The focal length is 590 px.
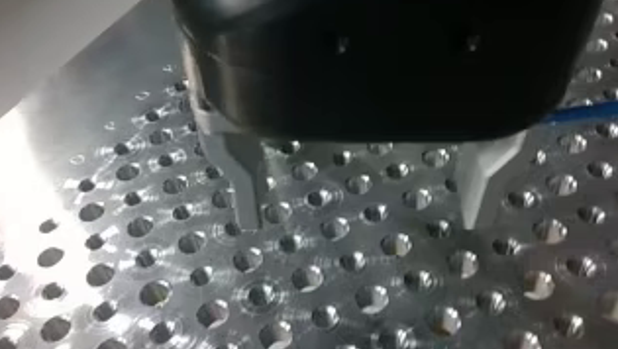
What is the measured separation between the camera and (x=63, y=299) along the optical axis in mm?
179

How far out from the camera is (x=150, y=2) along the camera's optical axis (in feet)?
0.996

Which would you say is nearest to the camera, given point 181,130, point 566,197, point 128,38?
point 566,197

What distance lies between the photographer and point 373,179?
0.650 feet

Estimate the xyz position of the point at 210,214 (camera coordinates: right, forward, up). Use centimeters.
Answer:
(-3.2, 19.6, -1.3)

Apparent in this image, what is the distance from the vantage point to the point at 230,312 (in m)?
0.168

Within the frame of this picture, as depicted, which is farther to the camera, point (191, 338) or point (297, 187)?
point (297, 187)

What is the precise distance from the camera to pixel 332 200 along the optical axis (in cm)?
19.3

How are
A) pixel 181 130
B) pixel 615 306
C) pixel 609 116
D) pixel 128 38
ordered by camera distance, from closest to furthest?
pixel 615 306 < pixel 609 116 < pixel 181 130 < pixel 128 38

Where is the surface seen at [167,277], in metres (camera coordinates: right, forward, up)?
(-0.043, 0.180, -0.031)

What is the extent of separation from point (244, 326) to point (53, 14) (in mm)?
226

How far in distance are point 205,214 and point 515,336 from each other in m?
0.102

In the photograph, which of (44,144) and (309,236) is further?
(44,144)

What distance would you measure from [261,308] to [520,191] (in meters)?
0.088

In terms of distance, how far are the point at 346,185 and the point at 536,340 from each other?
0.250 feet

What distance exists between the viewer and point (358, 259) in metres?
0.175

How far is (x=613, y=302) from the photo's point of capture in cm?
15.5

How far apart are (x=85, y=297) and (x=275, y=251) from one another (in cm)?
5.8

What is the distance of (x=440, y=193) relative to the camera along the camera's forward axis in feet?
0.624

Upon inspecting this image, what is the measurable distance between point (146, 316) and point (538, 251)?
0.374 ft

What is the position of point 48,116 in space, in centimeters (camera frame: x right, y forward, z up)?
(-10.6, 24.5, 2.3)

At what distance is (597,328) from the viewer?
15.1 cm

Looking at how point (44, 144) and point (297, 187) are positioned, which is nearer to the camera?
point (297, 187)
